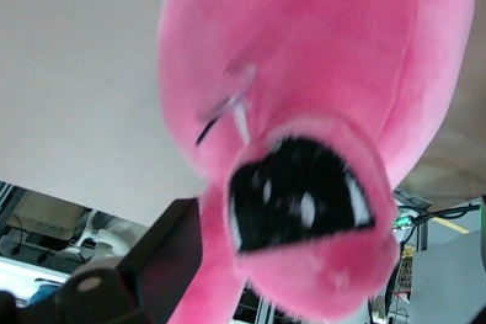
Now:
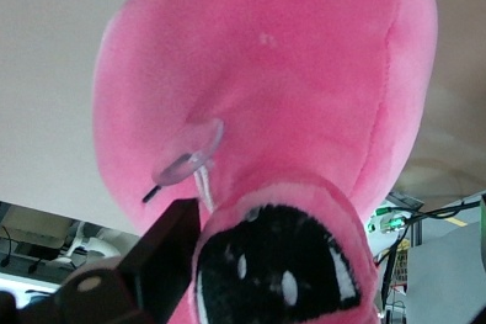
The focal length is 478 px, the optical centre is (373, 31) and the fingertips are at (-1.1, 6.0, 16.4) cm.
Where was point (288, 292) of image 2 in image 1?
[306, 215]
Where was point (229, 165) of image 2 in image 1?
[263, 106]
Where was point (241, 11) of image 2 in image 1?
out of view
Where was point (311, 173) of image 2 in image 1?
[335, 110]
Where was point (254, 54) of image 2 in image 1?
[284, 4]
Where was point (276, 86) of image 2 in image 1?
[304, 33]
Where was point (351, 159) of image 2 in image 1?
[378, 102]
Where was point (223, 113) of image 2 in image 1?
[256, 60]
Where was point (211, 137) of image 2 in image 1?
[245, 80]
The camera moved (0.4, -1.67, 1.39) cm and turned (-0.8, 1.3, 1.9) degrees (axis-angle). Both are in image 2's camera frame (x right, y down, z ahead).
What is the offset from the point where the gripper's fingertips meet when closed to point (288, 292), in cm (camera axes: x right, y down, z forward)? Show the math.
Same point in image 1: (306, 215)
Lens distortion: small
Corrected for the turn = (306, 215) rotated by (0.8, -1.3, -1.9) degrees = (301, 210)
Parallax in y = 210 - 292 = -82 px
Pixels from centre = 210 - 31 = 179 px
Depth = (focal length × move down - pixels from centre × move ahead) / parallax = (478 × (-1.67) - 179 × 1.39) / (-82) = (-798.26 - 248.81) / (-82) = -1047.07 / (-82) = 12.8 cm
Right of the camera = (x - centre x) × depth / focal length = (288 - 373) × 12.8 / 478 = -2.3 cm
Down from the camera = (y - centre y) × depth / focal length = (292 - 31) × 12.8 / 478 = 7.0 cm
Offset = (right, down, depth) - fingertips = (-2.3, 7.0, 12.8) - (-1.1, 6.0, 16.4) = (-1.2, 1.0, -3.6) cm
Between the fingers? maybe
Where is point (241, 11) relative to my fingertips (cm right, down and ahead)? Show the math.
Same point in image 1: out of view, so can't triangulate
Depth ≈ 17.9 cm
Right of the camera = (x - centre x) × depth / focal length = (241 - 373) × 17.9 / 478 = -4.9 cm
Down from the camera = (y - centre y) × depth / focal length = (11 - 31) × 17.9 / 478 = -0.7 cm
Offset = (right, down, depth) - fingertips = (-4.9, -0.7, 17.9) - (-1.1, 6.0, 16.4) = (-3.8, -6.7, 1.5) cm
Between the fingers? no
